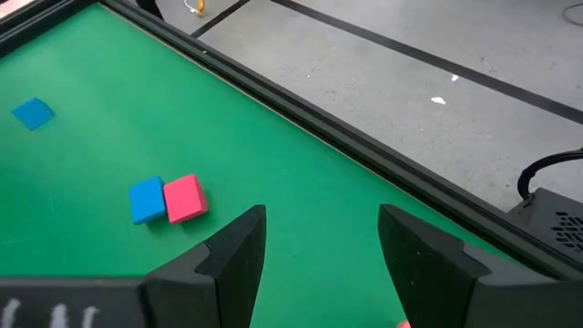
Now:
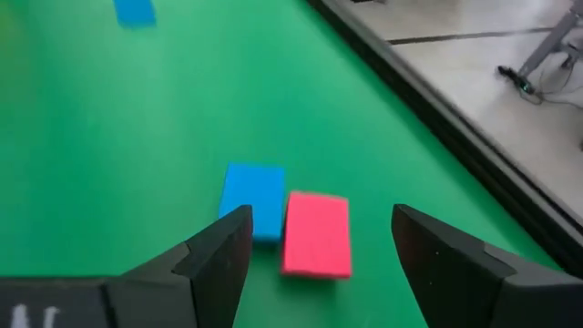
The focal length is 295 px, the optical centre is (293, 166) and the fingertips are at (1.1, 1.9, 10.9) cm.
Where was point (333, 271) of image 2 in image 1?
[193, 211]
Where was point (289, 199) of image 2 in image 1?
[164, 189]
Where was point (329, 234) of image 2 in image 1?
[187, 196]
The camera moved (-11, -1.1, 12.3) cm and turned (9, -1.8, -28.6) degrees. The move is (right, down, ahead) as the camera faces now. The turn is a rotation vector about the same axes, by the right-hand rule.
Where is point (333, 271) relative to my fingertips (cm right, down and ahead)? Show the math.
In image 1: (193, 211)
Lens distortion: small
Corrected for the turn = (193, 211) rotated by (-9, 1.8, 28.6) degrees = (180, 204)
Shift in x = 180 - 333 = -153 px
Pixels from centre = 180 - 293 = -113 px
Depth = (focal length * move right - pixels from centre * move ahead) / shift = (295 * (-11) - (-113) * 12.3) / (-153) = (-3245 - (-1389.9)) / (-153) = -1855.1 / (-153) = 12.1 cm
Right of the camera = (x - centre x) * depth / focal length = (333 - 293) * 12.1 / 295 = 1.6 cm
Down from the camera = (y - centre y) * depth / focal length = (271 - 166) * 12.1 / 295 = 4.3 cm
From the fingertips = (right, down, depth) - fingertips = (1.6, 4.3, 12.1) - (1.1, 1.9, 10.9) = (0.5, 2.4, 1.2) cm
Would the fingertips close on that exact spot? no
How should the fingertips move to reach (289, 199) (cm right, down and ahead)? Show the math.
In image 1: (164, 189)
Lens distortion: small
Corrected for the turn = (164, 189) rotated by (-9, 1.8, 28.6) degrees = (167, 171)
Shift in x = 167 - 289 = -122 px
Pixels from centre = 167 - 293 = -126 px
Depth = (focal length * move right - pixels from centre * move ahead) / shift = (295 * (-11) - (-126) * 12.3) / (-122) = (-3245 - (-1549.8)) / (-122) = -1695.2 / (-122) = 13.9 cm
Right of the camera = (x - centre x) * depth / focal length = (289 - 293) * 13.9 / 295 = -0.2 cm
Down from the camera = (y - centre y) * depth / focal length = (199 - 166) * 13.9 / 295 = 1.6 cm
From the fingertips = (right, down, depth) - fingertips = (-0.2, 1.6, 13.9) - (1.1, 1.9, 10.9) = (-1.3, -0.3, 3.0) cm
Would the fingertips close on that exact spot? no
